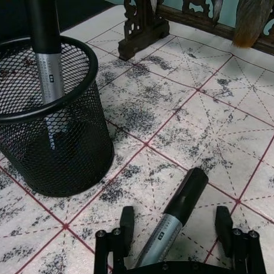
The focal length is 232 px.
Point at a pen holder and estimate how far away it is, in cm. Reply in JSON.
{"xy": [43, 125], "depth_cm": 13.4}
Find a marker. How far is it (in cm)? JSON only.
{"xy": [174, 214], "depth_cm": 17.1}
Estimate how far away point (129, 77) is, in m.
0.298
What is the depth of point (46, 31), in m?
0.153
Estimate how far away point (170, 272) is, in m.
0.101
